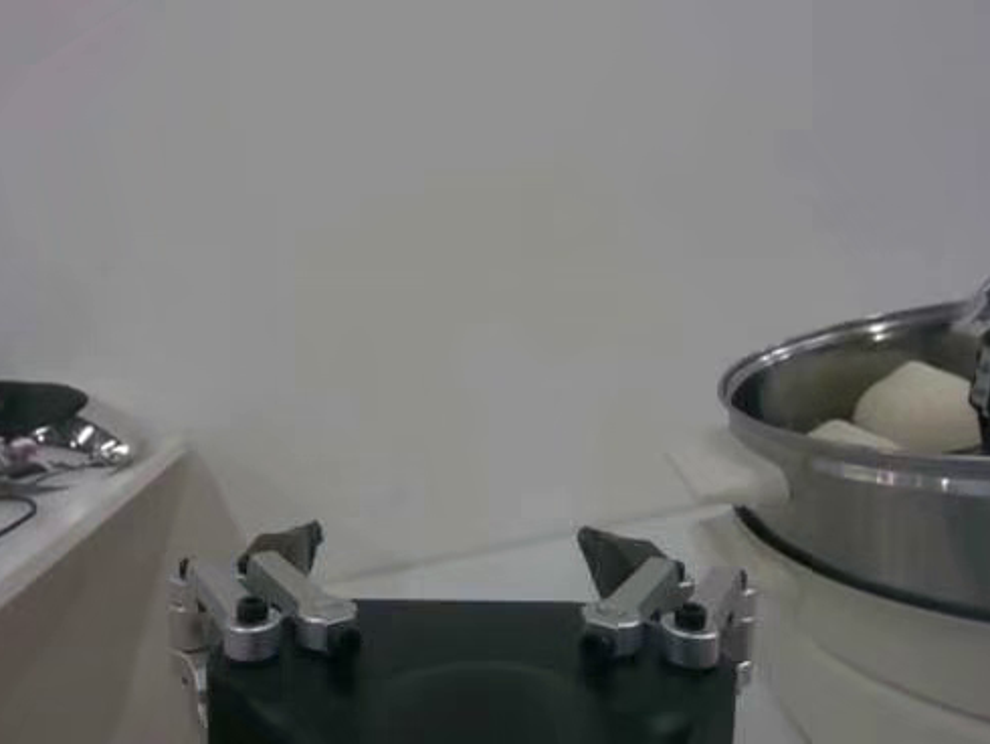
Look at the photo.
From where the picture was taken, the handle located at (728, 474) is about 36 cm away.
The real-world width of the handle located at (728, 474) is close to 6 cm.
